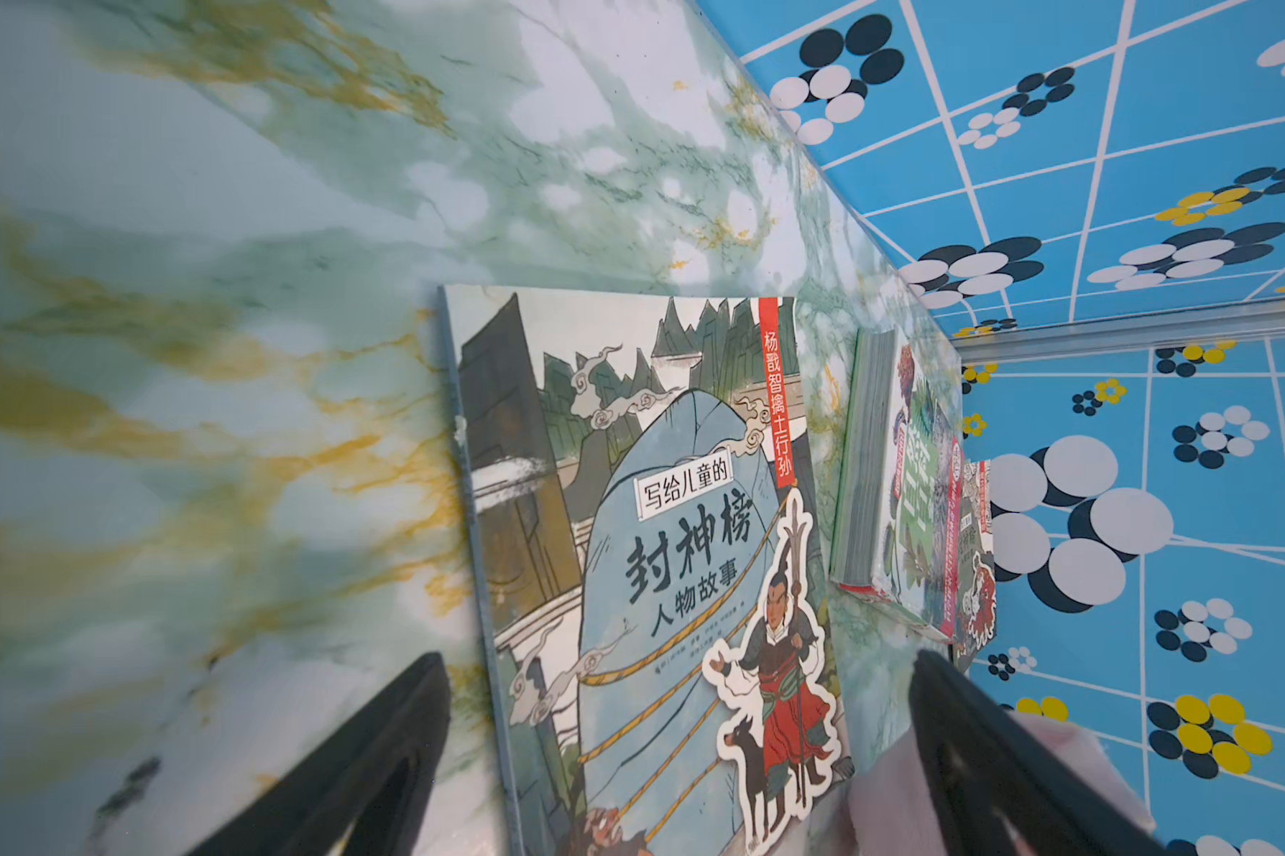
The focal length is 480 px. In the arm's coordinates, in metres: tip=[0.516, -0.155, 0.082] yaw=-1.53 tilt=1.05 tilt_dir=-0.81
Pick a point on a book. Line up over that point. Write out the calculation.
Book: pixel (634, 441)
Where the gripper would land: (504, 626)
Offset right in the image: about 0.048 m
Offset up in the image: about 0.049 m
Image right, in the arm's axes = (cos(yaw), sin(yaw)) = (cos(-1.53), sin(-1.53)) = (0.041, -0.999)
Image up, in the arm's axes = (-sin(yaw), cos(yaw)) = (0.999, 0.041)
Move = offset right * image right + offset up * image up = 0.048 * (0.041, -0.999) + 0.049 * (0.999, 0.041) = (0.051, -0.046) m
New position = tip + move = (0.516, -0.155) + (0.051, -0.046) = (0.567, -0.201) m
Distance to move = sqrt(0.051^2 + (-0.046)^2) = 0.069 m
Lined up before the move (within 0.02 m)? 0.069 >= 0.02, so no
